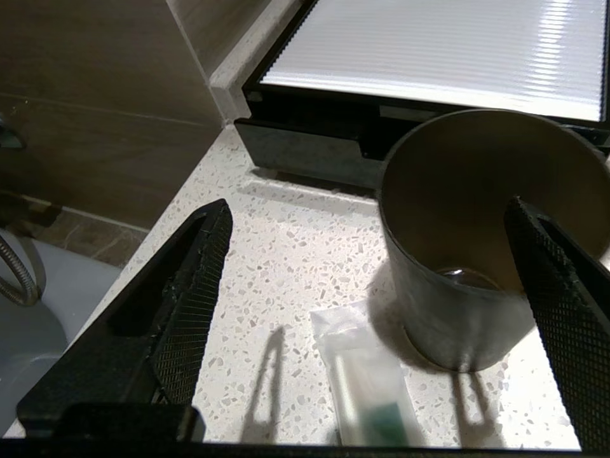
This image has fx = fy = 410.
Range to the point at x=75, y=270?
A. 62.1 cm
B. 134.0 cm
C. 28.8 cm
A

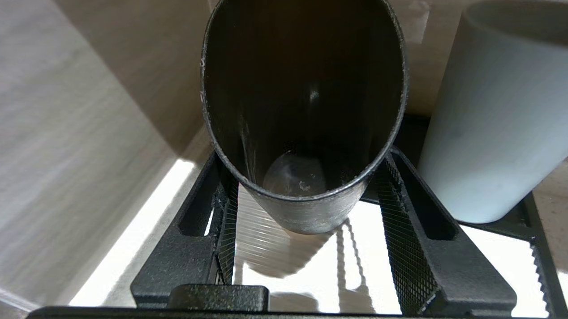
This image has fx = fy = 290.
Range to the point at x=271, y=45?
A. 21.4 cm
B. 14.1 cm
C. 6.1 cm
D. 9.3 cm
D

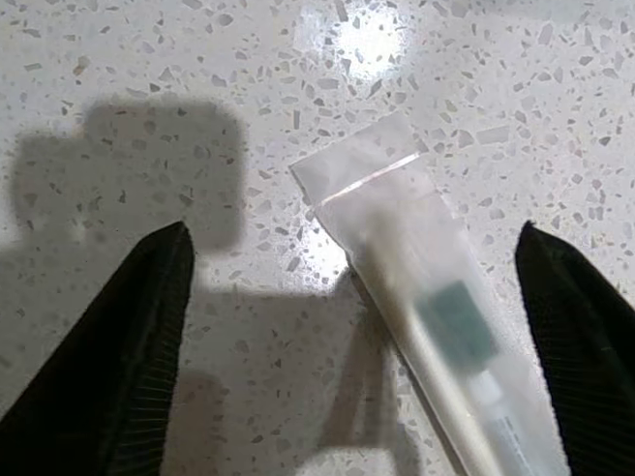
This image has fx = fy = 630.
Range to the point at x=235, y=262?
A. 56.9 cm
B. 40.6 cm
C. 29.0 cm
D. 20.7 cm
D

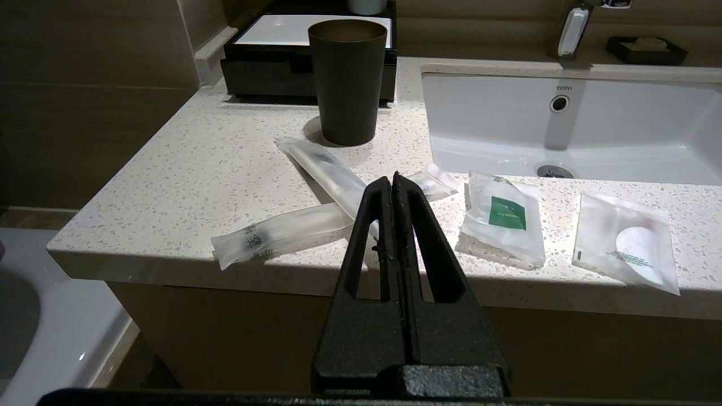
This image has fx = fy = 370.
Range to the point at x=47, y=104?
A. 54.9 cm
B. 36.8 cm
A

